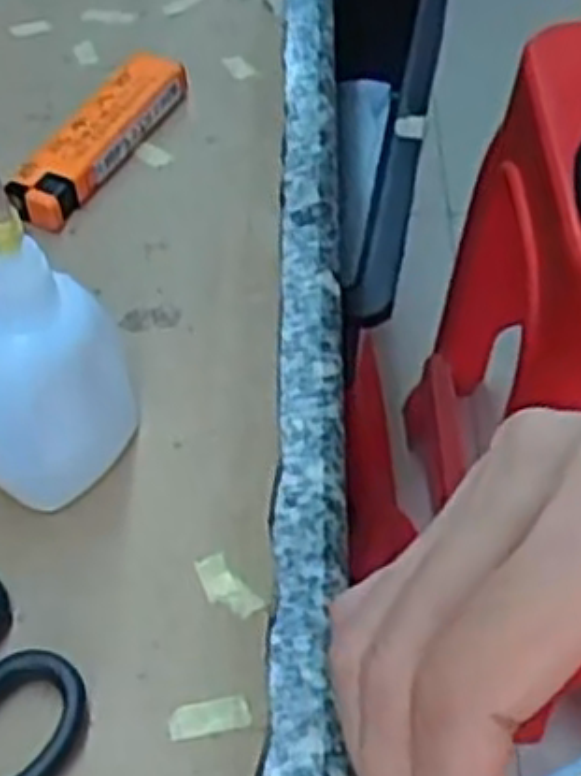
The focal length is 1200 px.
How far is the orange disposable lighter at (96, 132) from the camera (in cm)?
39.9
